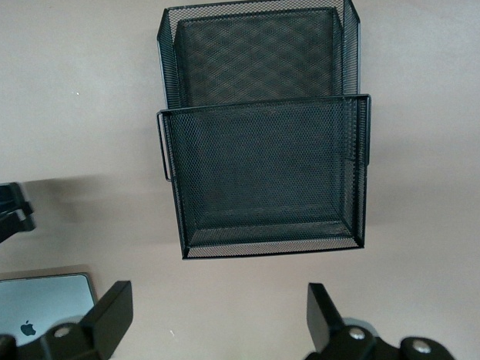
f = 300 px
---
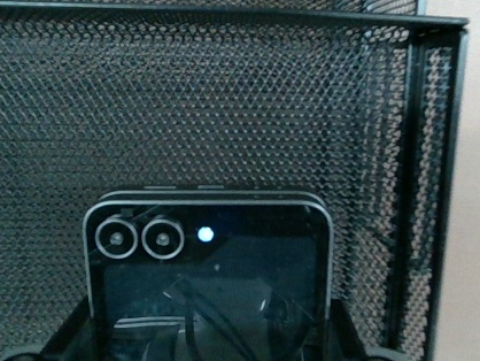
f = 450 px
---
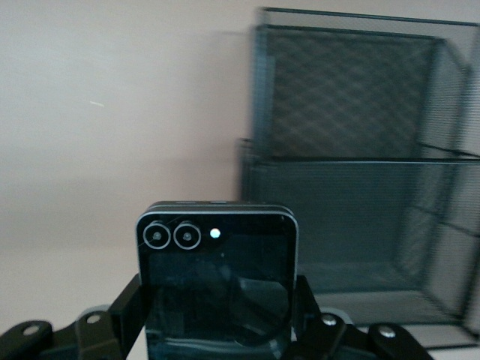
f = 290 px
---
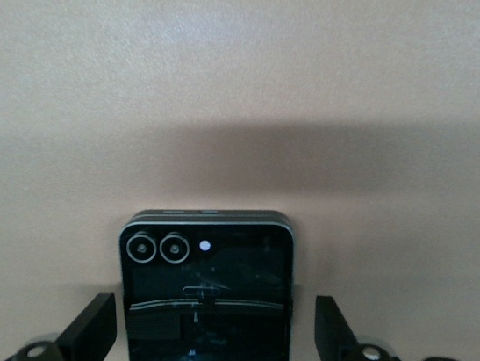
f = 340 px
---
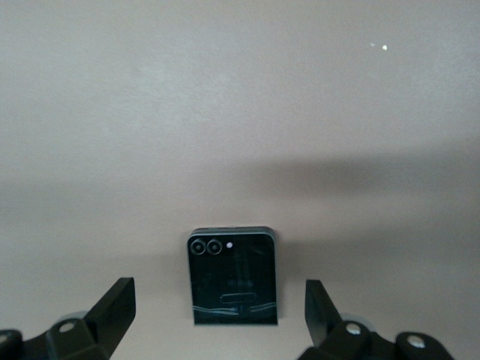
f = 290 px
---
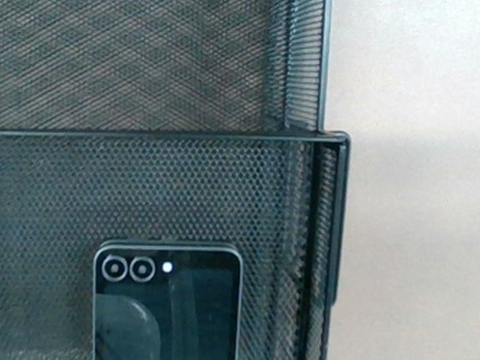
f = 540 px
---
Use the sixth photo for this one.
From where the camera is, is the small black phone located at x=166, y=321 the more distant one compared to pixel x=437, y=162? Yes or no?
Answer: no
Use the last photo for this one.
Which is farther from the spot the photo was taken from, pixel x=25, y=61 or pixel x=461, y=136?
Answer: pixel x=461, y=136
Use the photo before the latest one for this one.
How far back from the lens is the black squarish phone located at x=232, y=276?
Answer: approx. 0.233 m
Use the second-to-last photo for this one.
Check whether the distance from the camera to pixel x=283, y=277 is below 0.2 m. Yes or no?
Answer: no
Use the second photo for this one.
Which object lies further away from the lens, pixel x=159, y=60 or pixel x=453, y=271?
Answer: pixel x=453, y=271
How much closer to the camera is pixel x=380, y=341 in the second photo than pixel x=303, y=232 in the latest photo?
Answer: 0.097 m
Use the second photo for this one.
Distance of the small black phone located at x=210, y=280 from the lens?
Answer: approx. 0.140 m
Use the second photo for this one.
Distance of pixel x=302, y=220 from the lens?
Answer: approx. 0.134 m
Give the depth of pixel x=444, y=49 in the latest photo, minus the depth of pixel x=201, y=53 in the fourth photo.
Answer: 0.274 m
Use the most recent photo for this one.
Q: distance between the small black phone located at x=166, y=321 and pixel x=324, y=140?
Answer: approx. 0.115 m
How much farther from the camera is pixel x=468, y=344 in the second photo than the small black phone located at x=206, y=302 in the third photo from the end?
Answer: 0.190 m
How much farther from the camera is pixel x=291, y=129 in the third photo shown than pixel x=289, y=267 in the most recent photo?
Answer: 0.060 m
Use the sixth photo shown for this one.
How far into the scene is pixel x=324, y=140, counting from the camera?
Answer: approx. 0.249 m
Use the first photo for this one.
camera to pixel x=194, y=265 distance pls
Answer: approx. 0.577 m
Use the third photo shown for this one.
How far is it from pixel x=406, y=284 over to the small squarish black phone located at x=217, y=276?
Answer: approx. 0.386 m
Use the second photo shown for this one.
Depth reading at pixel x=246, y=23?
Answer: approx. 0.136 m
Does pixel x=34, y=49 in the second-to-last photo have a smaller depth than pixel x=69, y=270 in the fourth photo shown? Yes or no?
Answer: no
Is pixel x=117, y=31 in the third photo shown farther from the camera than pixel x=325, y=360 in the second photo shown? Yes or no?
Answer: yes
